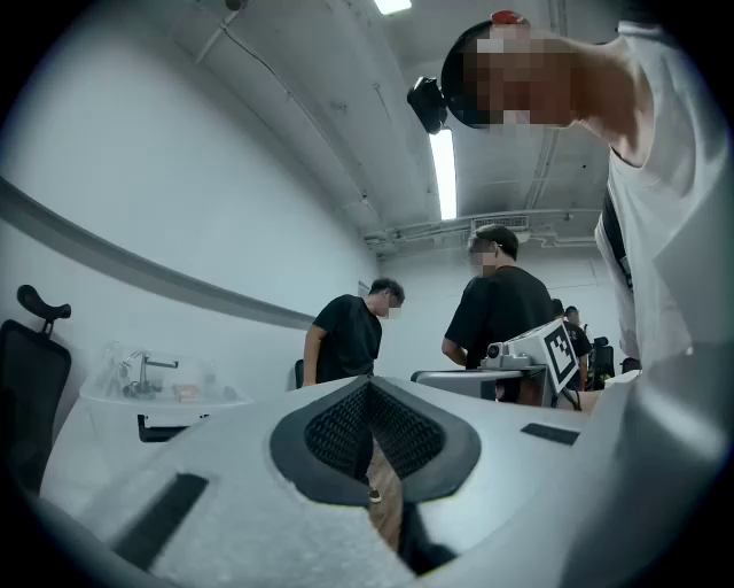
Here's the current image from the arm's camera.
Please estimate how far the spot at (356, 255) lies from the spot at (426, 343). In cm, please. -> About 188.8 cm, straight-line.
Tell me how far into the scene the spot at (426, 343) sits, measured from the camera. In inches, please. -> 110.3 in, roughly.
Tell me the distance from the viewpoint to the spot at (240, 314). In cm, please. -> 122.4 cm or so.
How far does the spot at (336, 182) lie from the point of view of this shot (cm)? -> 201.1 cm, roughly.
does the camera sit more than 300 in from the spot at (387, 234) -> no
